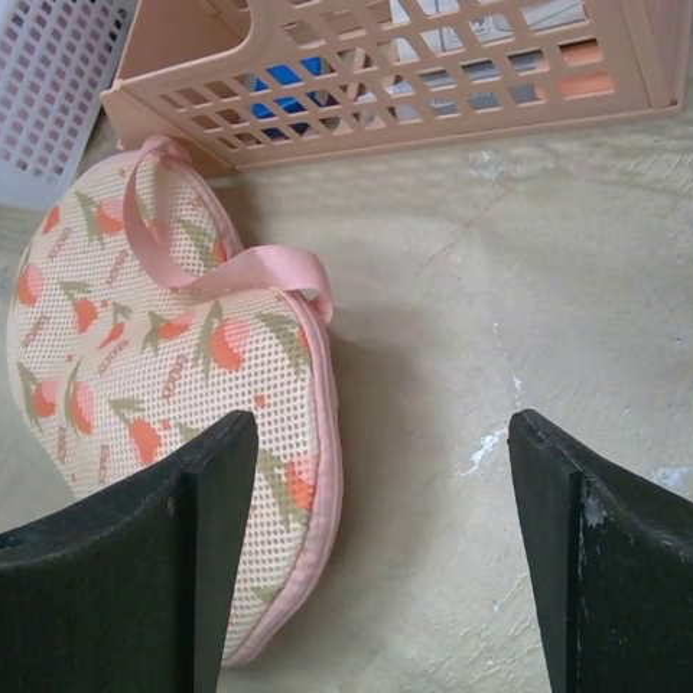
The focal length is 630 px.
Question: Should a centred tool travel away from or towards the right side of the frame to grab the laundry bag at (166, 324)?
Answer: away from

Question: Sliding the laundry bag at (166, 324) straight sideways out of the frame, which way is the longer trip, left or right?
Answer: right

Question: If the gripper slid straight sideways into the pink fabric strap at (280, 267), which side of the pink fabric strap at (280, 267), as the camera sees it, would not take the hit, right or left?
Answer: left

